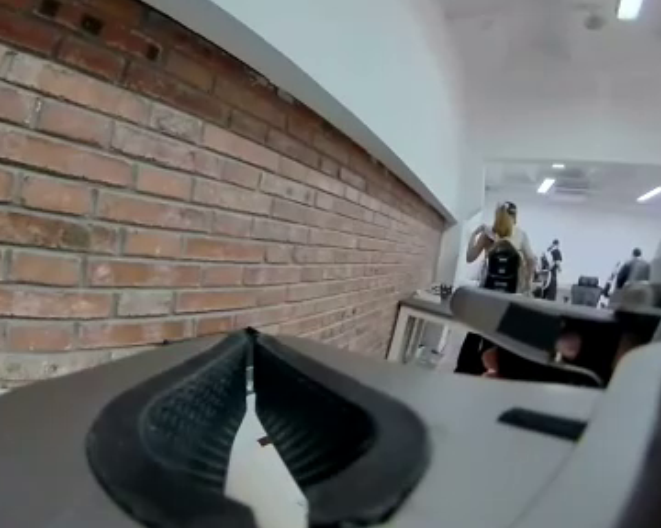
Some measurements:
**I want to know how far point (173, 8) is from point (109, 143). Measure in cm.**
Approximately 26.0 cm.

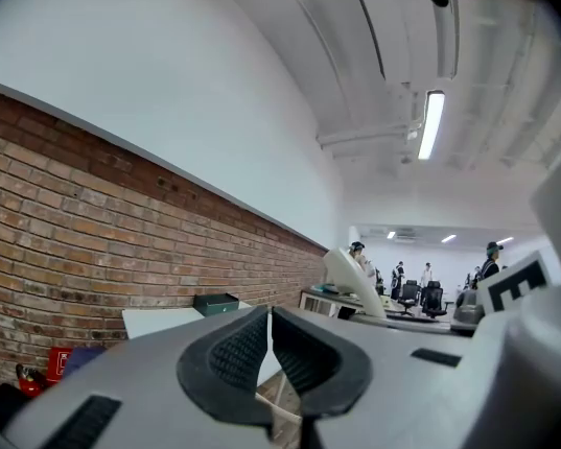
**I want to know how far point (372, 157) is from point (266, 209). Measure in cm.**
Approximately 281.4 cm.

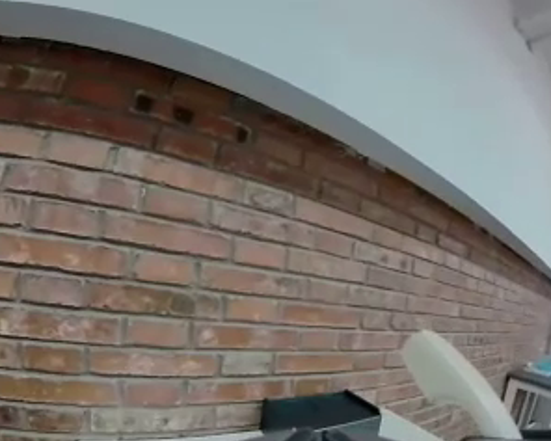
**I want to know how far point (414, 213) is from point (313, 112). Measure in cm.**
Approximately 47.1 cm.

